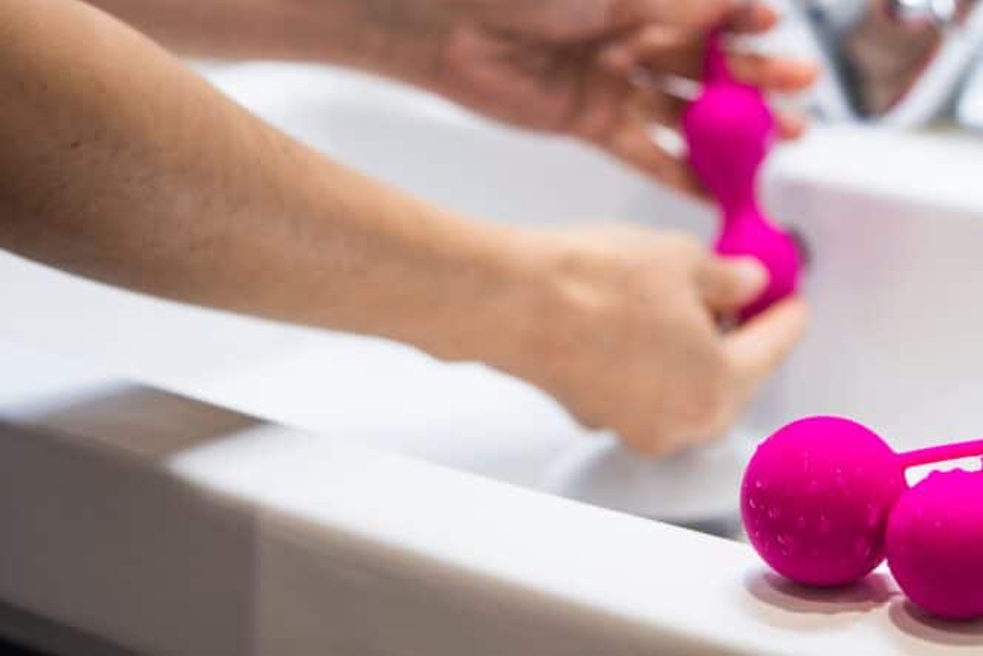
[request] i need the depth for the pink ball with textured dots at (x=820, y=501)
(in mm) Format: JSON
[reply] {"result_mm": 640}
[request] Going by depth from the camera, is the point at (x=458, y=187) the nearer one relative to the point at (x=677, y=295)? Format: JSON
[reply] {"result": false}
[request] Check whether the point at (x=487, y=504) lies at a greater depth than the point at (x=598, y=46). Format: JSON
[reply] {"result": false}
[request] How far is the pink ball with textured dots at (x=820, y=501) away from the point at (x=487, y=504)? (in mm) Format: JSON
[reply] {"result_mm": 85}
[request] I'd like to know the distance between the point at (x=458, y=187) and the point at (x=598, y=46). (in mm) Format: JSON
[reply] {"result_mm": 121}
